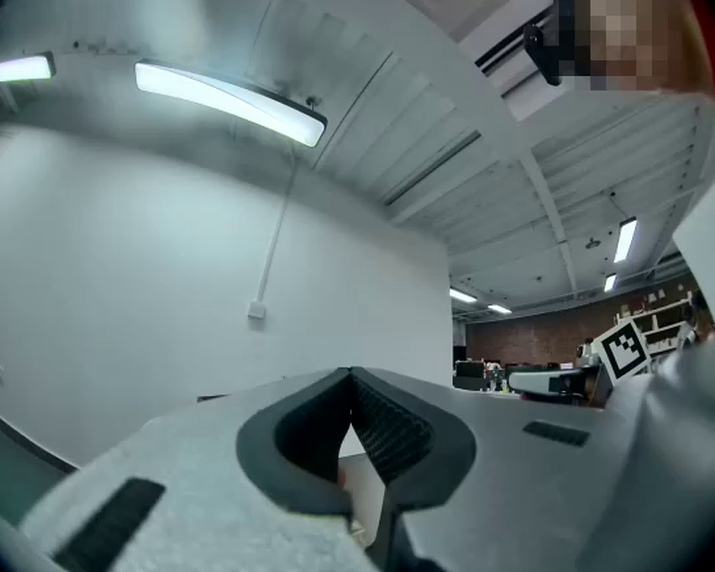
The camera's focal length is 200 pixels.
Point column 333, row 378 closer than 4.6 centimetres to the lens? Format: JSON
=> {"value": false}
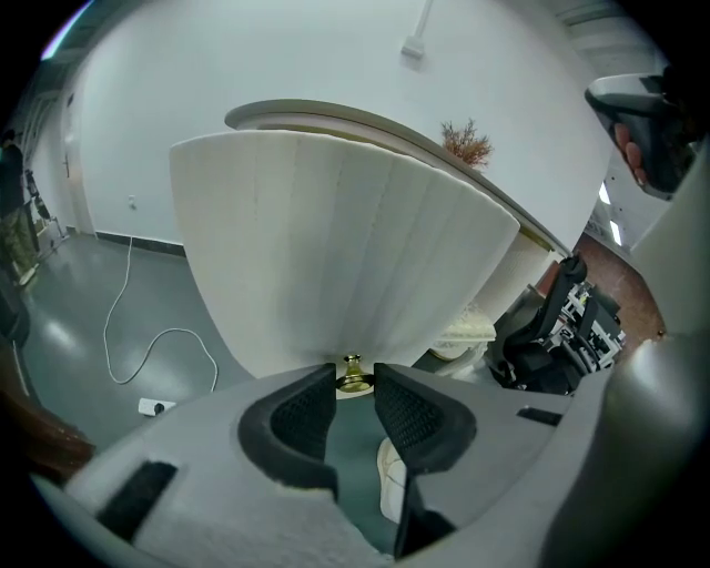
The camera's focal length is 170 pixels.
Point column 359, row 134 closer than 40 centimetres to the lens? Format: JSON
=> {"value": true}
